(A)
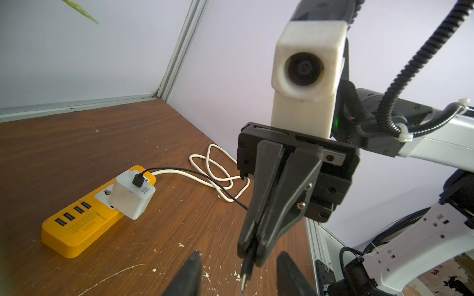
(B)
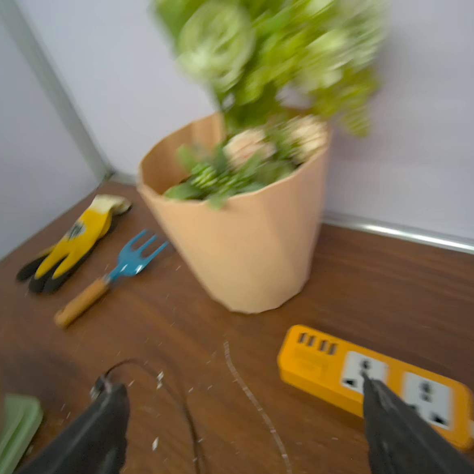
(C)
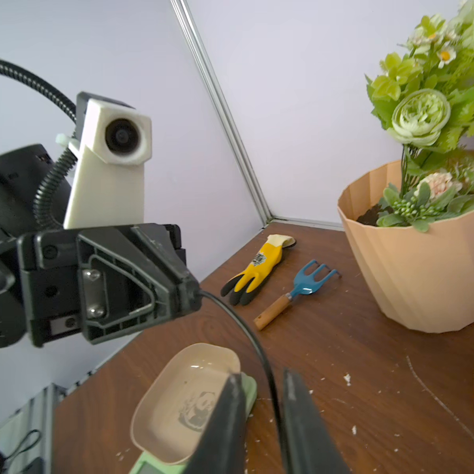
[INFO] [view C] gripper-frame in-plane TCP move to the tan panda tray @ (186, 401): left 0.106 m, down 0.298 m
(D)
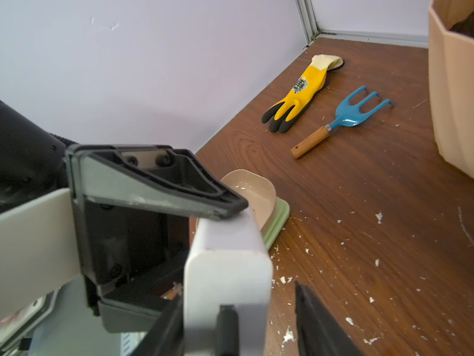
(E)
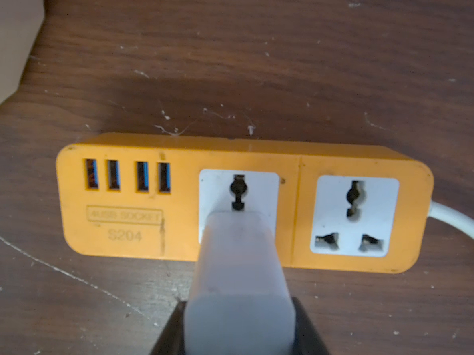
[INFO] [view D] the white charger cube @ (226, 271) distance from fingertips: 0.039 m
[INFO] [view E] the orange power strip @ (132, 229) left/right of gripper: left
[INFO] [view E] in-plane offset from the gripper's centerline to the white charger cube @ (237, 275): right 0.002 m, up 0.030 m
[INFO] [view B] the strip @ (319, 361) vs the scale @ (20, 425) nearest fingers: the strip
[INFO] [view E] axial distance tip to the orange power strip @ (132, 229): 0.032 m
